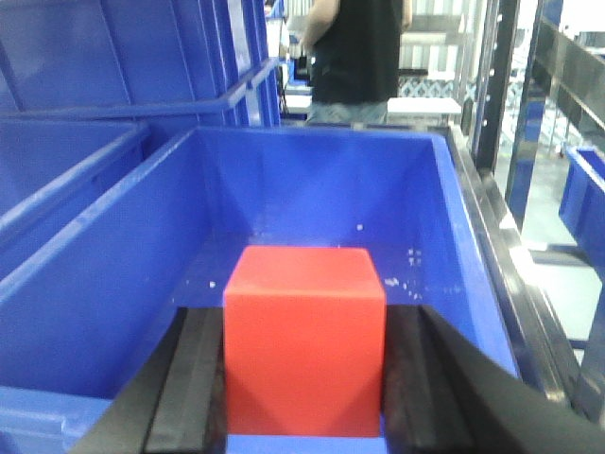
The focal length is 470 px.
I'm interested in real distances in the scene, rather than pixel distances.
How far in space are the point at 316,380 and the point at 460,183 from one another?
0.81m

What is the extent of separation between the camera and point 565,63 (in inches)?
30.97

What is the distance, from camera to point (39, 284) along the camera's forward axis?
36.4 cm

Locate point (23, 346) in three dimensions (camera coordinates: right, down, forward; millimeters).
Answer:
(-206, 99, 349)

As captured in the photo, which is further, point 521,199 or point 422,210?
point 521,199

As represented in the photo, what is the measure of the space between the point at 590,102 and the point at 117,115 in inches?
26.49

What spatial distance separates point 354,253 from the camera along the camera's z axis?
12.0 centimetres

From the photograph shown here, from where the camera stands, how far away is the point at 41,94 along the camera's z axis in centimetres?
69.1

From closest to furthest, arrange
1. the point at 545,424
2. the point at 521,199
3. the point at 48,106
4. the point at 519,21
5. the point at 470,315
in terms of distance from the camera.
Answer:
1. the point at 545,424
2. the point at 470,315
3. the point at 48,106
4. the point at 519,21
5. the point at 521,199

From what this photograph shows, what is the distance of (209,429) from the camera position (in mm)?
80

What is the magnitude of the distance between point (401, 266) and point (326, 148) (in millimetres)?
191

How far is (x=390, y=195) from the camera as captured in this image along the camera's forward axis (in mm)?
658

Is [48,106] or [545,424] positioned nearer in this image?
[545,424]

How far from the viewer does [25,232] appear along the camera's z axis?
1.444ft

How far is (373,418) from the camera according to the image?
4.29 inches

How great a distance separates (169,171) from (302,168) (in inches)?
7.23

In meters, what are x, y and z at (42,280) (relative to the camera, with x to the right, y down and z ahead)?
(-0.202, 0.053, 0.366)
